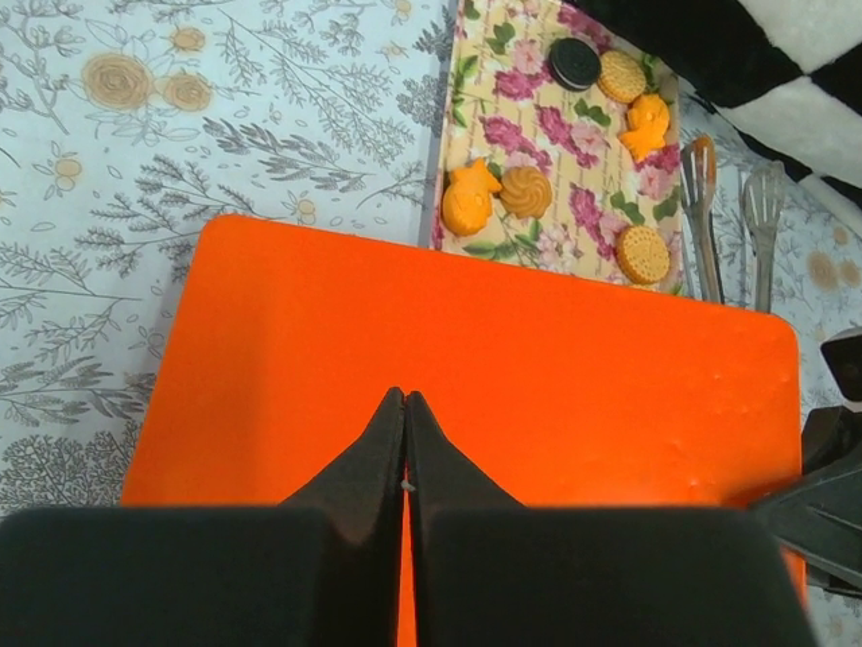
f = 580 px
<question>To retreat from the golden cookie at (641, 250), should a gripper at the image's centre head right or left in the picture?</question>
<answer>Left.</answer>
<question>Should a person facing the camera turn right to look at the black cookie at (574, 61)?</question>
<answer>No.</answer>
